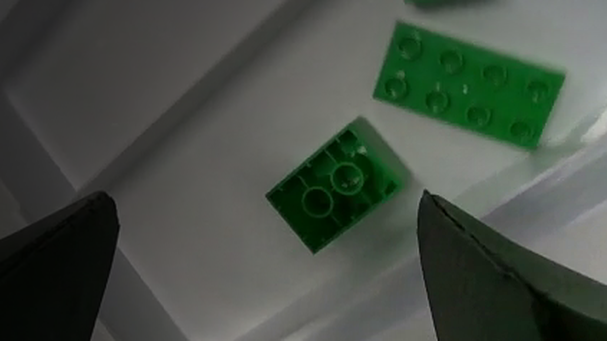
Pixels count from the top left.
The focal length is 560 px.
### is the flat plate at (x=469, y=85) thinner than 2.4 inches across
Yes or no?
Yes

